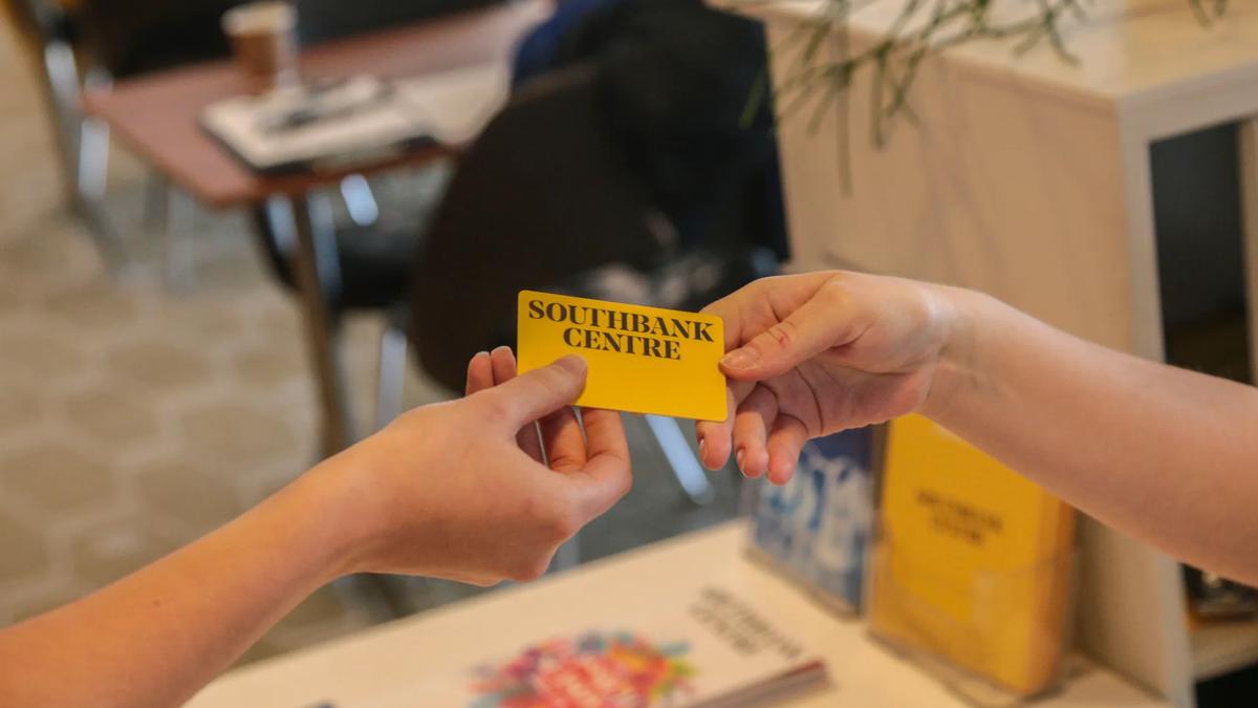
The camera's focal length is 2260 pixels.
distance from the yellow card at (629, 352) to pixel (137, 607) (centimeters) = 23.6
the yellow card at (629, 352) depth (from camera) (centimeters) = 99.4
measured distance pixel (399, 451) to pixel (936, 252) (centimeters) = 39.3
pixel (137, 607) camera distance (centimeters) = 92.4
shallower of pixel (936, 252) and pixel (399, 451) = pixel (399, 451)
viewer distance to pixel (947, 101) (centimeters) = 118.5
